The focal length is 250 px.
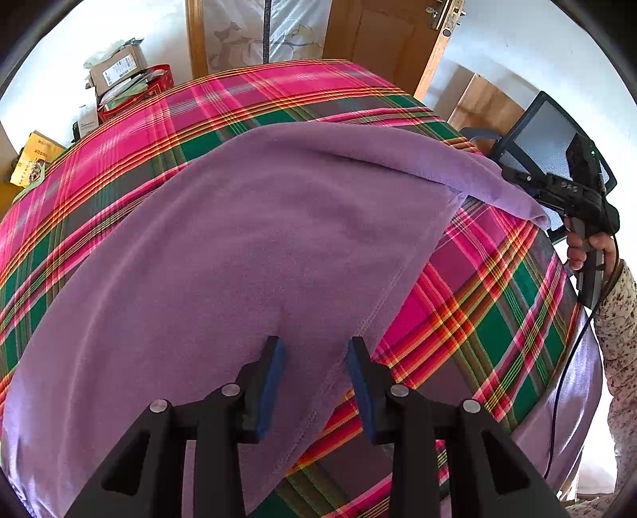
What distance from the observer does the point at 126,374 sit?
10.3cm

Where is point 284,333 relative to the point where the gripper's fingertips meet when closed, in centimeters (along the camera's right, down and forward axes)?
(-1.6, -0.7, -0.5)

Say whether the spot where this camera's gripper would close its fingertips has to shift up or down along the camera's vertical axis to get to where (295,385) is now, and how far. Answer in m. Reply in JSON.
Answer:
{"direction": "down", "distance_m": 0.019}

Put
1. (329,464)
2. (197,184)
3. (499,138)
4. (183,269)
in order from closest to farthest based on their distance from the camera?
(329,464) → (183,269) → (197,184) → (499,138)

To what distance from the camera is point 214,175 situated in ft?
0.514

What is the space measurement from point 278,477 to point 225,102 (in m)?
0.343

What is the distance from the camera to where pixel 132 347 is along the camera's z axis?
11.0cm

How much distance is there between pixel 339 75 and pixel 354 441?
17.28 inches

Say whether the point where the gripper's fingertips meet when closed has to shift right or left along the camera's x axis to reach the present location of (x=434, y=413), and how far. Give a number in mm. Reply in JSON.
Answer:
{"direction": "right", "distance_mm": 40}

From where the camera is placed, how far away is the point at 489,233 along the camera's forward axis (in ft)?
0.591

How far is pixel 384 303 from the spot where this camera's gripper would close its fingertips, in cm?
4.6

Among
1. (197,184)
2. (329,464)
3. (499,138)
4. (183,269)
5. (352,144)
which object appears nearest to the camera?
(329,464)

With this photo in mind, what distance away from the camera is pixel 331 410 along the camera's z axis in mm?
115

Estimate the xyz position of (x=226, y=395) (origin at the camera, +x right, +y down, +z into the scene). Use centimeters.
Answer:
(-3.0, 3.9, 7.2)

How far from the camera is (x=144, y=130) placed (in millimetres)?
186

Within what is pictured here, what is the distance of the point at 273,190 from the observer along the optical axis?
6.20 inches

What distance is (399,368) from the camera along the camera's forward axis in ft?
0.426

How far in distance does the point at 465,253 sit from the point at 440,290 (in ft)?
0.153

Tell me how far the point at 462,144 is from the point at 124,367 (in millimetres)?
398

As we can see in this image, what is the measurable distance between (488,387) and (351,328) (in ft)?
0.381

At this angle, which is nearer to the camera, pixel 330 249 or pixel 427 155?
pixel 330 249

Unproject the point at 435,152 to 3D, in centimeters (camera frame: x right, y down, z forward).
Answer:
(10.4, -11.1, 17.3)

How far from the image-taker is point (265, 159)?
0.167 metres

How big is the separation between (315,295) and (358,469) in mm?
105

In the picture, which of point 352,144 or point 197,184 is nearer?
point 197,184

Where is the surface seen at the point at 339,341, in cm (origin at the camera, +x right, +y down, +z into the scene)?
(1.2, 3.3, 12.7)

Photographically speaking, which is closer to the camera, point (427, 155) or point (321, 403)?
point (321, 403)
